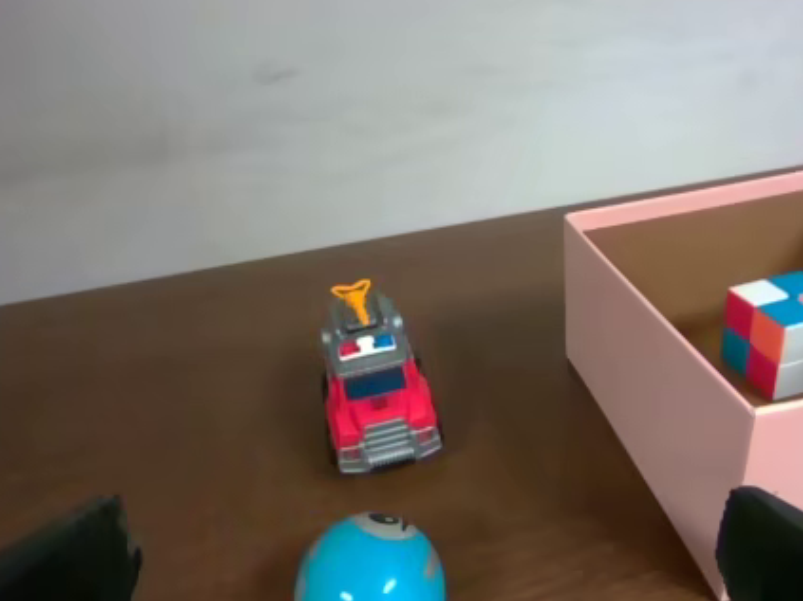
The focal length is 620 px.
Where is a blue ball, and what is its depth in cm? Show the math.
Position in the image: (369, 581)
Edge pixels: (298, 580), (443, 580)
Size in pixels = 443 - 298 = 145 px
Physical size ≈ 5.6 cm
Distance = focal length · physical size / size in pixels = 620 · 5.6 / 145 = 23.9 cm
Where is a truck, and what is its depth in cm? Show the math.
Position in the image: (382, 419)
Edge pixels: (322, 386), (420, 362)
Size in pixels = √((420 - 322)² + (386 - 362)²) = 101 px
Physical size ≈ 5.7 cm
Distance = focal length · physical size / size in pixels = 620 · 5.7 / 101 = 35.0 cm
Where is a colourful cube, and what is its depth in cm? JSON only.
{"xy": [792, 334], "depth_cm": 32.9}
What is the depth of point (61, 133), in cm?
55.0
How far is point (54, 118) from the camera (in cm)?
54.3
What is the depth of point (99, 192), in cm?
57.9
